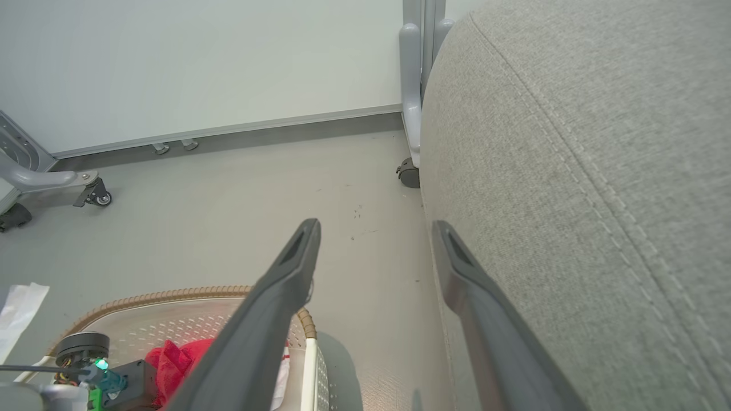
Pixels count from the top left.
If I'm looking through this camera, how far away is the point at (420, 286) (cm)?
Approximately 43.2cm
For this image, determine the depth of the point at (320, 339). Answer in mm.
Approximately 402mm
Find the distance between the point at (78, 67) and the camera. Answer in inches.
Approximately 21.7in
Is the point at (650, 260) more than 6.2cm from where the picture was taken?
Yes
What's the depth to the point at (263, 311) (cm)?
Approximately 7.1cm
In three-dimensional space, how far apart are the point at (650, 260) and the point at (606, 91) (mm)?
Approximately 89mm
